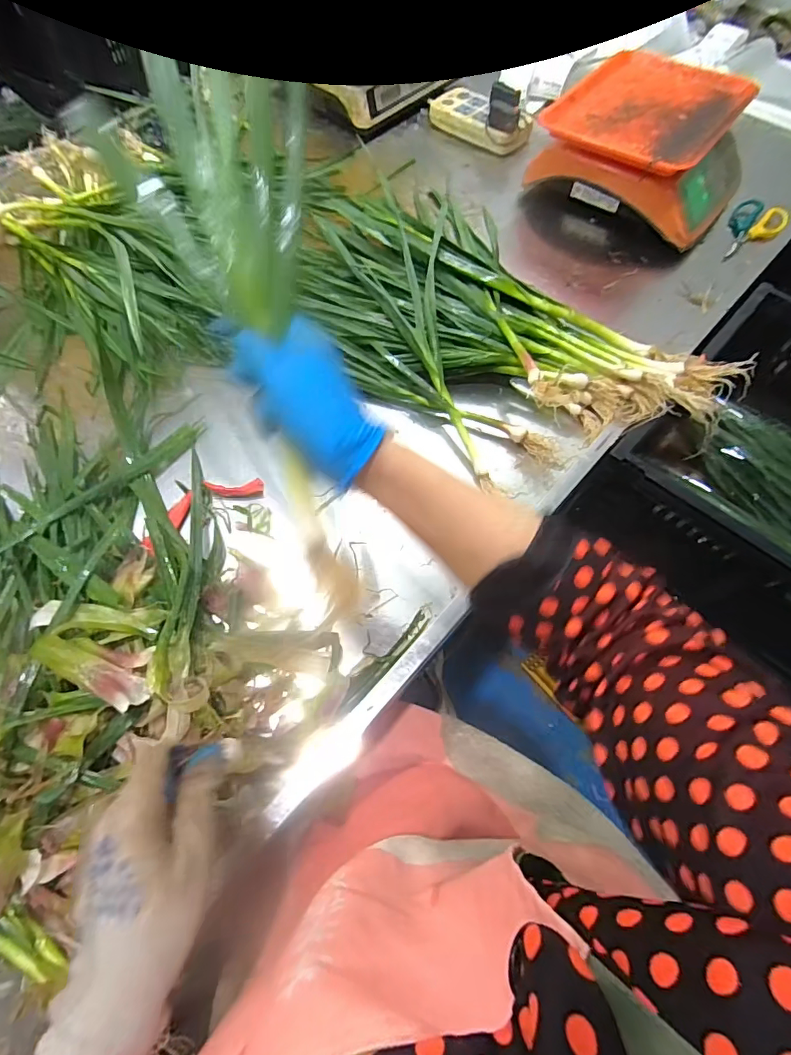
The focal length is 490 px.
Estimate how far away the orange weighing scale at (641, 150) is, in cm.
76.5
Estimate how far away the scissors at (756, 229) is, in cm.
75.2
